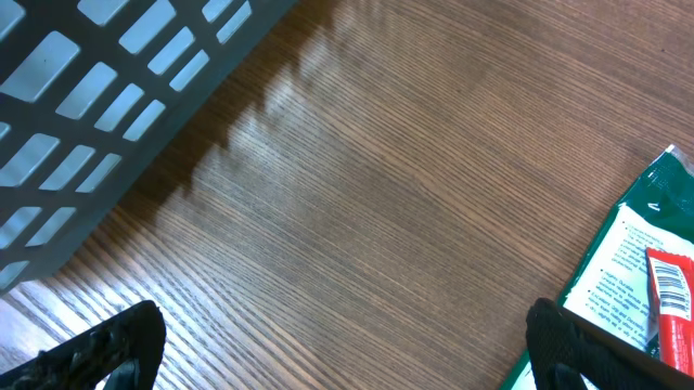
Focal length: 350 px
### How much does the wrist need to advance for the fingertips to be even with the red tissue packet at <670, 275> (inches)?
3.4 inches

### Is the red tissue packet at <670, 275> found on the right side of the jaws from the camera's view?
yes

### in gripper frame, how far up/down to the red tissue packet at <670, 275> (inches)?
down 2.2 inches

